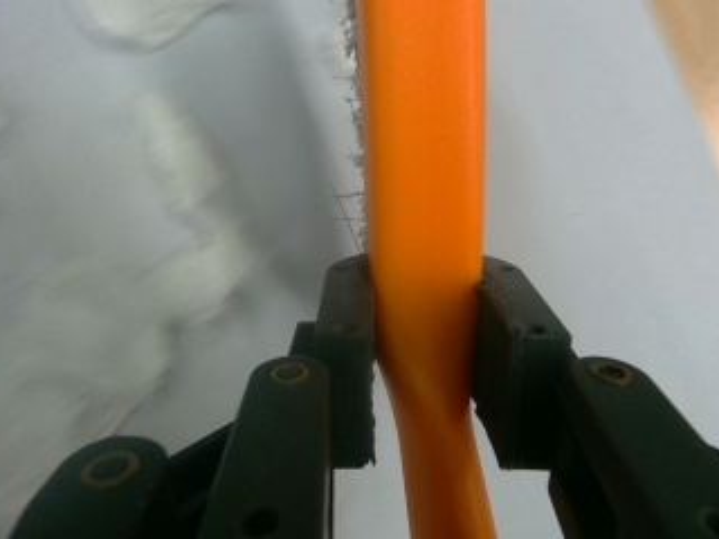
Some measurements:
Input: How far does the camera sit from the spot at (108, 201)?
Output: 17 centimeters.
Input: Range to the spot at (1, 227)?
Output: 16 centimeters.
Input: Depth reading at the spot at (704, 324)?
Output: 24 centimeters.
